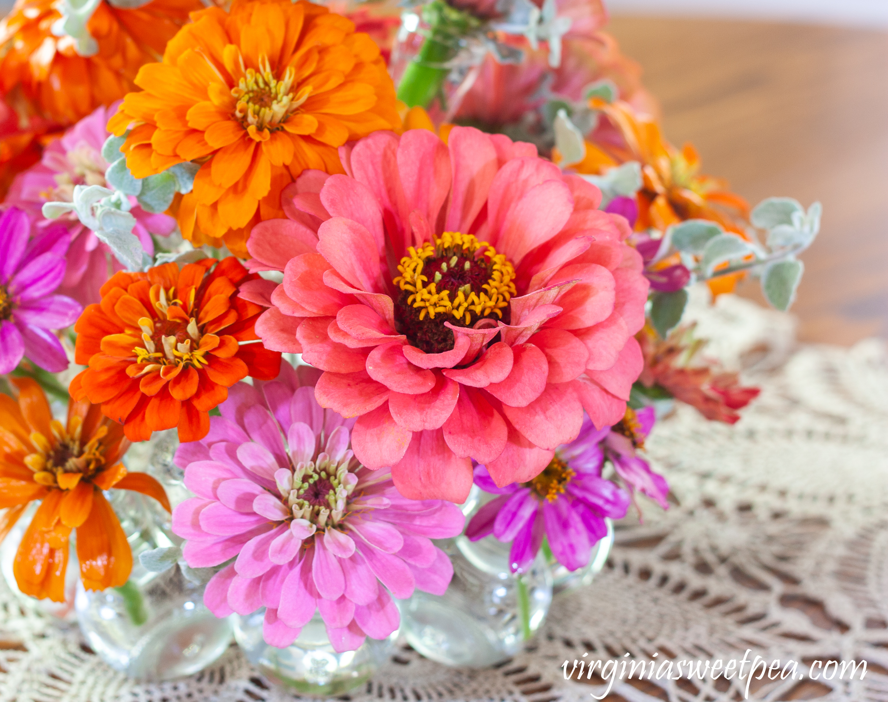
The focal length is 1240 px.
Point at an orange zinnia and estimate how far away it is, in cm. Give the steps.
Location: (170, 347)
Opposite edges: (74, 397), (251, 303)
Size in the image = √((251 − 74)² + (397 − 303)²) = 200 px
Actual size ≈ 5.8 cm
Depth = focal length × actual size ÷ size in the image = 1240 × 5.8 ÷ 200 = 36.0 cm
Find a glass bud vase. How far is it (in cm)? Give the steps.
Location: (151, 607)
Opposite edges: (119, 490), (169, 678)
Size in the image = √((169 − 119)² + (678 − 490)²) = 195 px
Actual size ≈ 6.8 cm
Depth = focal length × actual size ÷ size in the image = 1240 × 6.8 ÷ 195 = 43.2 cm
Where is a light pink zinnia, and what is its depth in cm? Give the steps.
Location: (490, 311)
Opposite edges: (263, 223), (625, 393)
Size in the image = √((625 − 263)² + (393 − 223)²) = 400 px
Actual size ≈ 11.5 cm
Depth = focal length × actual size ÷ size in the image = 1240 × 11.5 ÷ 400 = 35.6 cm
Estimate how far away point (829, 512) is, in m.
0.55
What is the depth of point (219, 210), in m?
0.36
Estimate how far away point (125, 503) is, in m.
0.42
